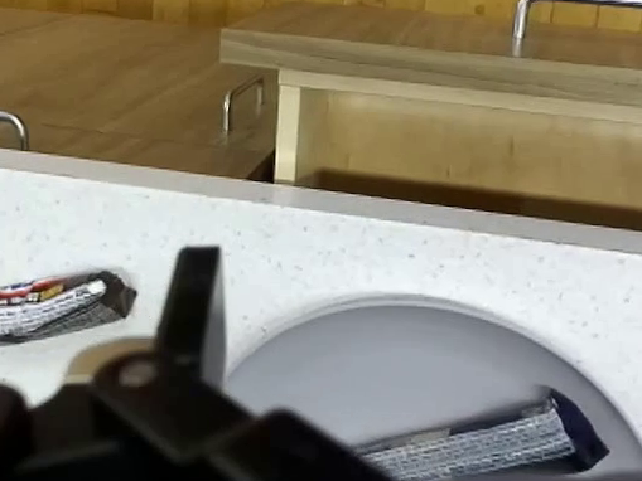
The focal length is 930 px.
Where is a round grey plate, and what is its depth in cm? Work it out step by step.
Position in the image: (387, 365)
Opposite edges: (248, 355), (605, 395)
Size in pixels = sqrt((605 - 248)^2 + (395 - 355)^2) = 359 px
Actual size ≈ 19.0 cm
Distance from the camera = focal length * actual size / size in pixels = 930 * 19.0 / 359 = 49.2 cm
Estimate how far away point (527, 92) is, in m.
0.480
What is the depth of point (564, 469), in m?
0.487
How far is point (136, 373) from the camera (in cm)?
11.6
